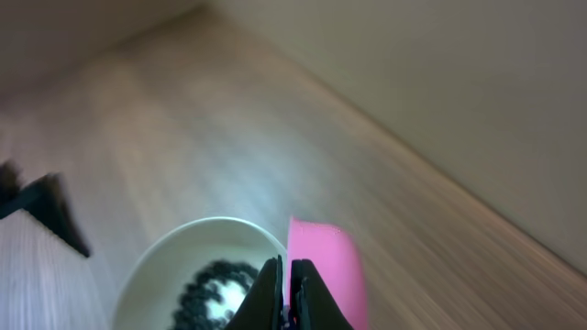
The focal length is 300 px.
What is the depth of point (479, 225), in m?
0.360
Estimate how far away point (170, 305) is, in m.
0.316
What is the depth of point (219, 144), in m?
0.505
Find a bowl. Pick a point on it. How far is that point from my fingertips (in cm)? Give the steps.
Where the fingertips would meet: at (289, 273), depth ≈ 9.5 cm
Bowl: at (218, 237), depth ≈ 32.6 cm
Ahead = object depth - fingertip depth = 32.6 - 9.5 = 23.1 cm
Right of the fingertips ≈ -7.8 cm
Down from the fingertips ≈ 4.6 cm
Total distance = √(ahead² + right² + down²) = √(23.1² + (-7.8)² + 4.6²) = 24.8 cm
